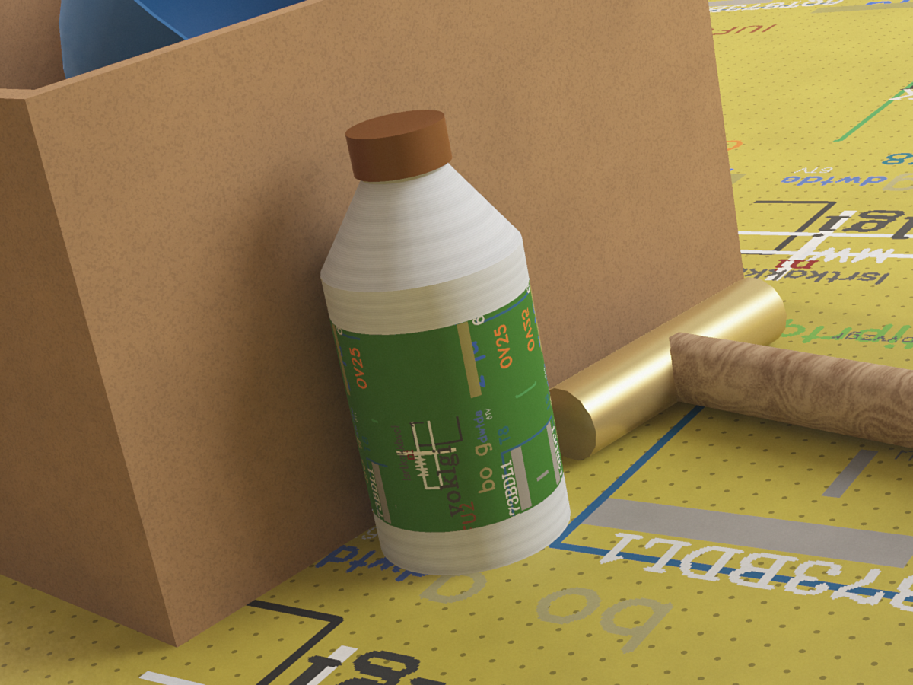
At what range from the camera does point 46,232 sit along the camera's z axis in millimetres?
465

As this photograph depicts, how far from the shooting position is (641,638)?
18.19 inches

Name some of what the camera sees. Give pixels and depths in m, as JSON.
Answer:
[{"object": "hammer", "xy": [730, 378], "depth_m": 0.571}]

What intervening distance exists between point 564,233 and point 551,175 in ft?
0.074

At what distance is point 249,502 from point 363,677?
76 mm

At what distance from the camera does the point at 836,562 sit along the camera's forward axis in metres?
0.481

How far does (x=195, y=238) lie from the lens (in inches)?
19.36

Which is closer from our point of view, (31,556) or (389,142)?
(389,142)

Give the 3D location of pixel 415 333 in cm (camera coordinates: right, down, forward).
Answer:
(-1.2, -0.3, 48.7)

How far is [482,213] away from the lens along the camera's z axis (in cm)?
49.8

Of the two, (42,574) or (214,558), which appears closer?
(214,558)

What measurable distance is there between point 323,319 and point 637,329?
16.0 centimetres

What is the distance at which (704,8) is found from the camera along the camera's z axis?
651mm

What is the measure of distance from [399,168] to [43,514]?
0.534 ft

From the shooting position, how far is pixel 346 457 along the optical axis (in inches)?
21.47

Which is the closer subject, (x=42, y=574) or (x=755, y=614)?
(x=755, y=614)

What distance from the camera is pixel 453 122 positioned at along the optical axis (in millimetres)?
561

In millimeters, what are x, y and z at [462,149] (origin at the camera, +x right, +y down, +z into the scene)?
(2, -65, 566)
